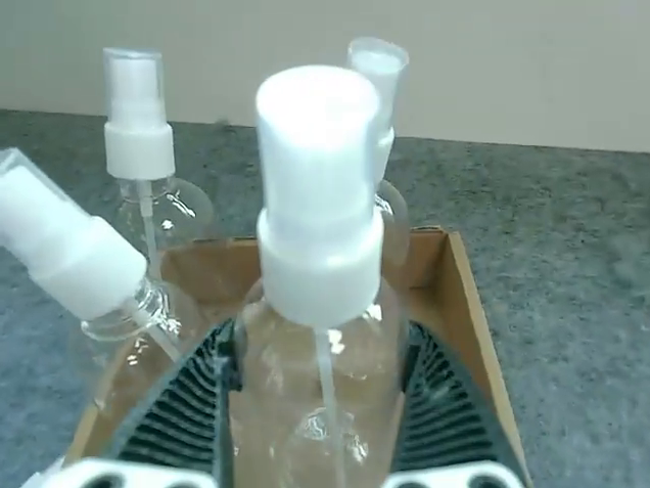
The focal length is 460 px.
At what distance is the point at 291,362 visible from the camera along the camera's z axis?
105 millimetres

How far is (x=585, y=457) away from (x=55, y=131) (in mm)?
483

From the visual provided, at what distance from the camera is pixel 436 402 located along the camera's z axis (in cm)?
9.2

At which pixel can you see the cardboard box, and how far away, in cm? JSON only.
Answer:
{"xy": [466, 300], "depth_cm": 19.6}

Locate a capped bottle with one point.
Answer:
(318,202)

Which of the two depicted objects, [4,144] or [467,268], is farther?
[4,144]

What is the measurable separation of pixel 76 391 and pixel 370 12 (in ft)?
0.972

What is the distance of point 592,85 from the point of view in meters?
0.312

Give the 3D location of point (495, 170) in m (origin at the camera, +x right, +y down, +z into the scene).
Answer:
(0.124, -0.053, 0.332)

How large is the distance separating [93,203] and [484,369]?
30.1cm

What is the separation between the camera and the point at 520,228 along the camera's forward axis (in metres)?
0.284

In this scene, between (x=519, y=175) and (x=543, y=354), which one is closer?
(x=543, y=354)

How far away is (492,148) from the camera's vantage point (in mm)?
353

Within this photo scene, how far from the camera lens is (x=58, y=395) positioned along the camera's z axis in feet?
0.752

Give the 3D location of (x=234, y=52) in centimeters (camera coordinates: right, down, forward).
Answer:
(-7.3, -15.5, 37.6)

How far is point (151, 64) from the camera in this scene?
0.508 feet

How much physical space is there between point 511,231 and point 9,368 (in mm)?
292

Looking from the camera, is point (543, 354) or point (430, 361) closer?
point (430, 361)

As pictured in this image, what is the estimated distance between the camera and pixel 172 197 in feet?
0.572
